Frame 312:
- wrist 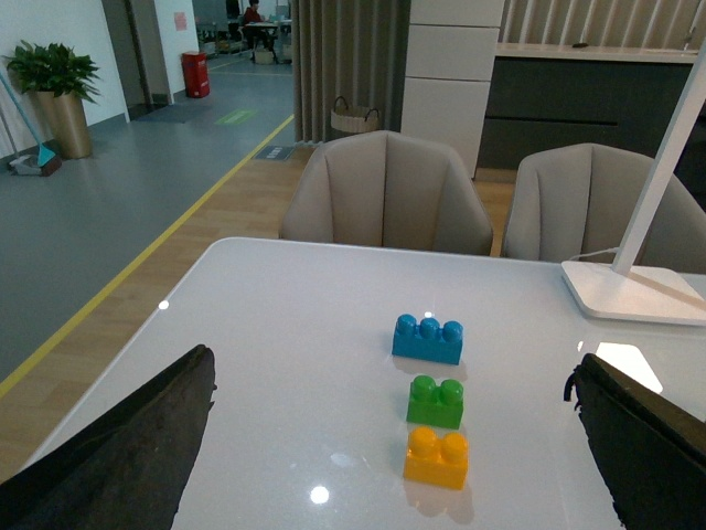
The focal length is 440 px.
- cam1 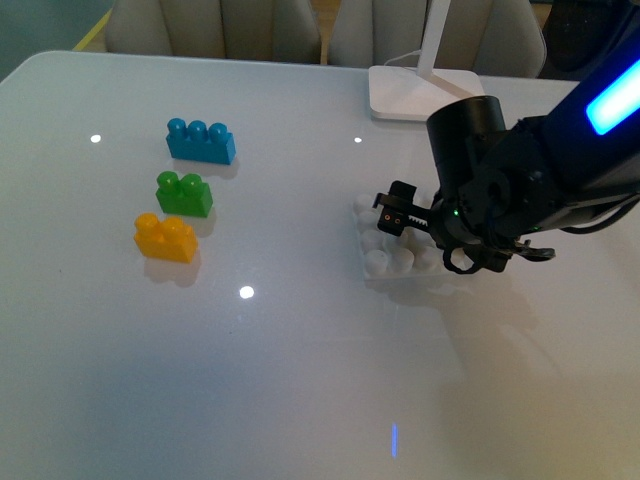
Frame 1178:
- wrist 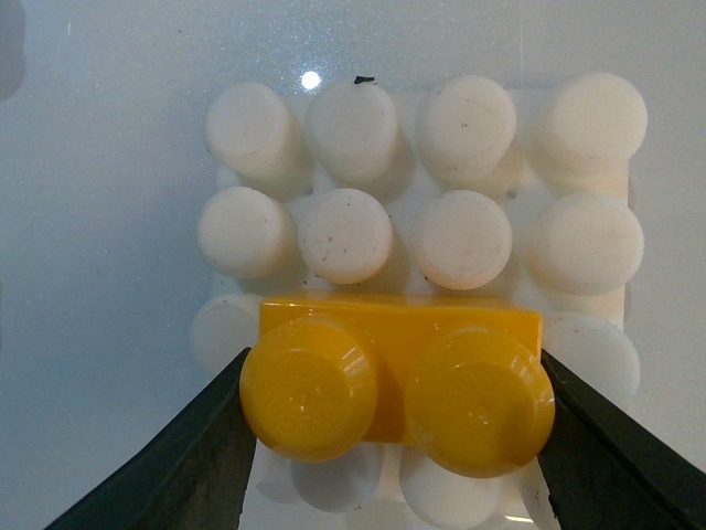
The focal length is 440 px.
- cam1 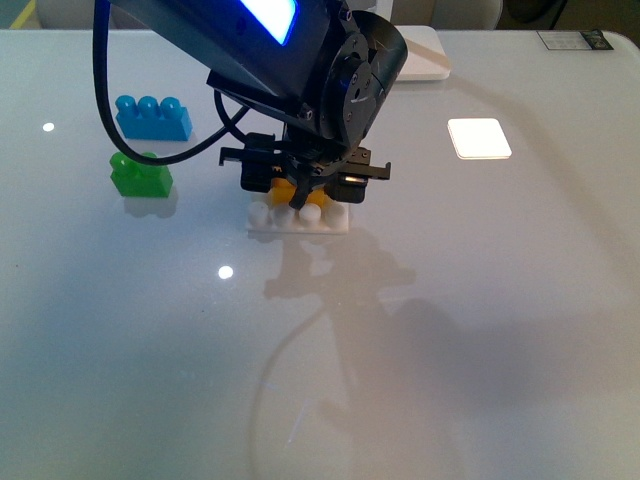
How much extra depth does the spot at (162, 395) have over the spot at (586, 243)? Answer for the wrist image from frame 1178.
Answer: Roughly 57 mm.
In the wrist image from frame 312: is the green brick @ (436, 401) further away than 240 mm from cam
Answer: Yes.
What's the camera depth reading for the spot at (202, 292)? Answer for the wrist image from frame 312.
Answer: Roughly 769 mm.
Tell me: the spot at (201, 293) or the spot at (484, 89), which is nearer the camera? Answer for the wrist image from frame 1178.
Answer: The spot at (484, 89).
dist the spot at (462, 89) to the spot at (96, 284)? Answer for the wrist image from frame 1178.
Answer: Roughly 144 mm.
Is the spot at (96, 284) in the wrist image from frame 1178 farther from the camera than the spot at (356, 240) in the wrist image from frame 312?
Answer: No.
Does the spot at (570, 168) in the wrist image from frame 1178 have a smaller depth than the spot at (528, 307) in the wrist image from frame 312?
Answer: Yes.
